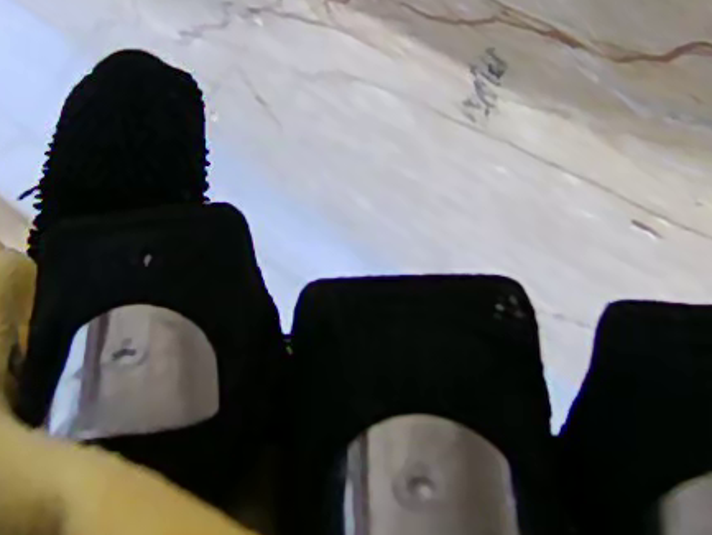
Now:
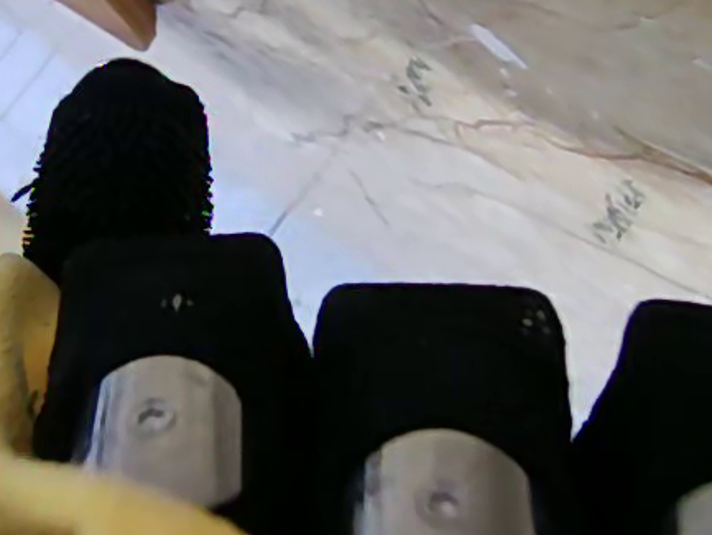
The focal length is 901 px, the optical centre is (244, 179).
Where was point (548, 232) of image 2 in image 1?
[424, 117]
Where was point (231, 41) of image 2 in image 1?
out of view
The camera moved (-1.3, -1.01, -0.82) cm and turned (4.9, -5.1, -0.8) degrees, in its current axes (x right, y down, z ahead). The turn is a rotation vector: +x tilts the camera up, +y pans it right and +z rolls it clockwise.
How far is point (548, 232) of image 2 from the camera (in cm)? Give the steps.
Same point in image 1: (424, 117)
Lens distortion: small
Without the rotation = (424, 117) rotated by (-4.9, 5.1, 0.8) degrees = (509, 197)
Parallax in x = 509 − 548 = -39 px
Pixels from centre = 509 − 244 = 265 px
Depth = (focal length × move right − pixels from centre × move ahead) / parallax = (901 × (-1.3) − 265 × (-0.82)) / (-39) = (-1171.3 − (-217.3)) / (-39) = -954 / (-39) = 24.5 cm
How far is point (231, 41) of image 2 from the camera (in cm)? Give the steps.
Same point in image 1: out of view, so can't triangulate
Estimated depth ≈ 31.3 cm
